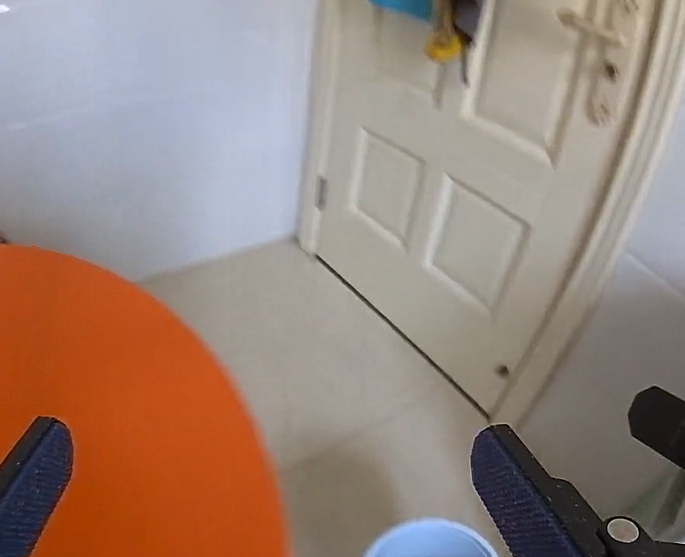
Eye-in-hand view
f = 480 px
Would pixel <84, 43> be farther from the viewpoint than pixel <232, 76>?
nope
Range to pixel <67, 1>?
about 746 mm
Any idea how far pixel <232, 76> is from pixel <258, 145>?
about 211 mm
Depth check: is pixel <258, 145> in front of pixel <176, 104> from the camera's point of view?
nope
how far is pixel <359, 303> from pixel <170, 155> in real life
about 683 mm
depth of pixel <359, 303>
about 1422 mm
